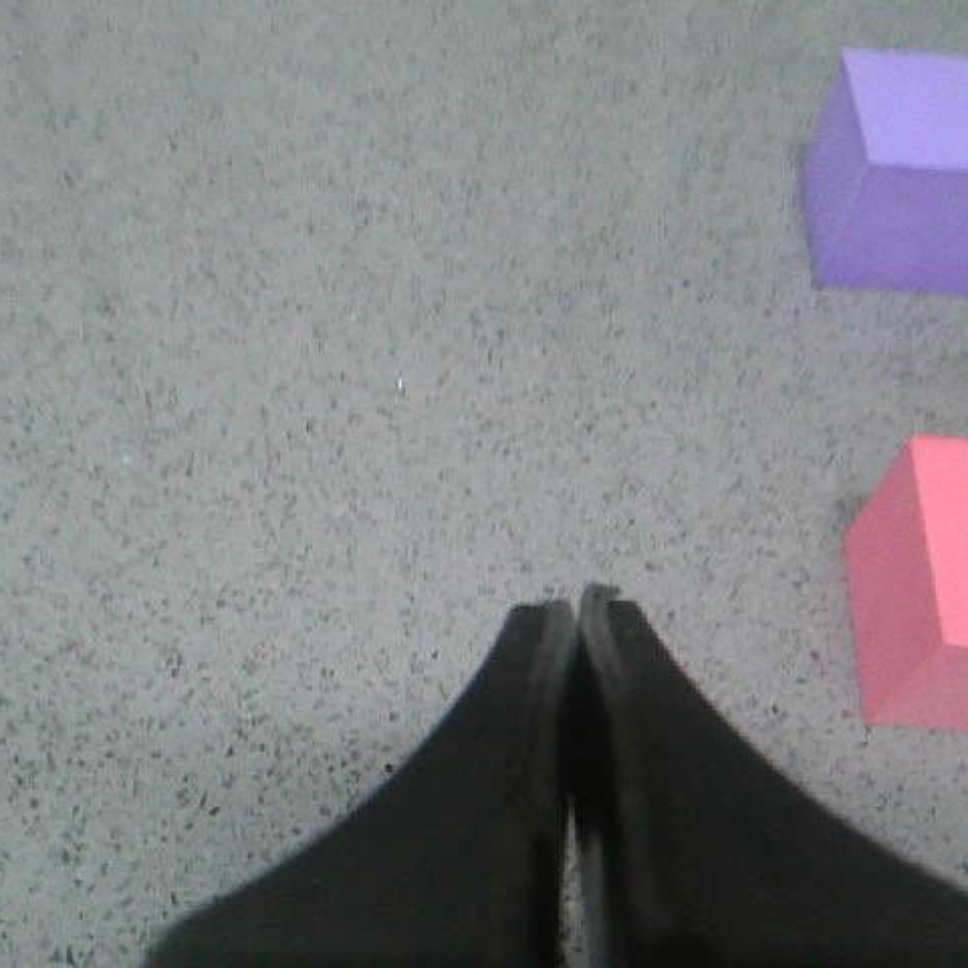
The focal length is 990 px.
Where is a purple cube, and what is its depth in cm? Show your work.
Location: (926, 170)
Edges: (920, 288), (932, 55)
Span in pixels = sqrt((932 - 920)**2 + (288 - 55)**2) = 233 px
True span ~ 8.1 cm
Depth = focal length * true span / span in pixels = 990 * 8.1 / 233 = 34.4 cm
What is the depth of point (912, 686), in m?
0.251
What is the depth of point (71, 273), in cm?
34.4
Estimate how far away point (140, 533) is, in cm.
29.2
